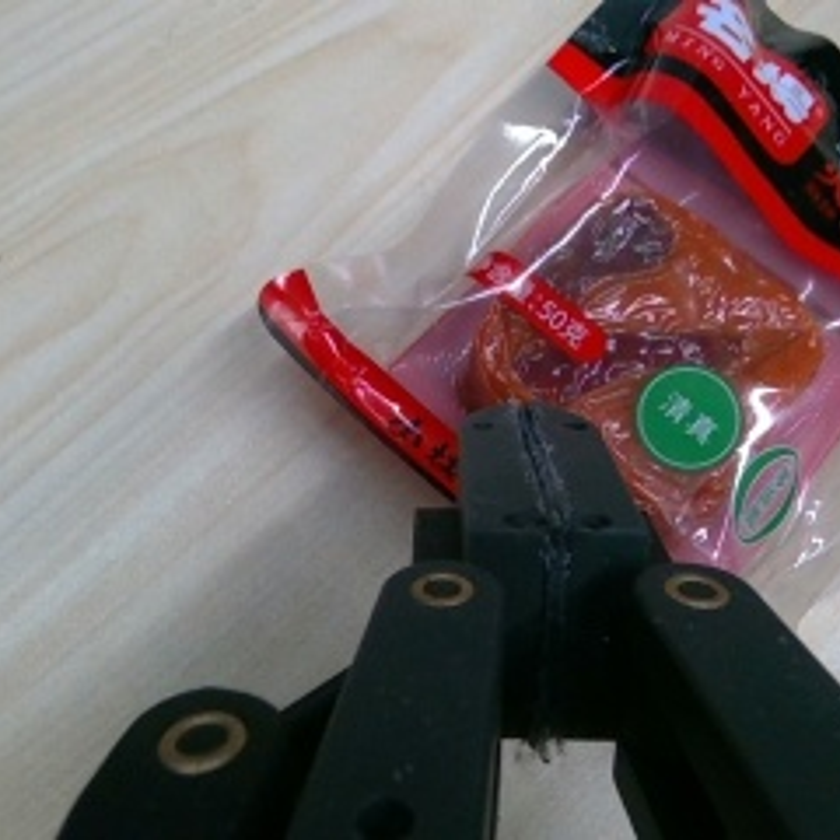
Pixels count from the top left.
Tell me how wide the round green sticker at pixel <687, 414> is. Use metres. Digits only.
0.017
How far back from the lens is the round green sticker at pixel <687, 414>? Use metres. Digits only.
0.131
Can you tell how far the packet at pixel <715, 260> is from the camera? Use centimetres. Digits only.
14.5
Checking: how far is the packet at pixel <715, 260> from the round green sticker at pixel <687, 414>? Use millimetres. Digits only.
34
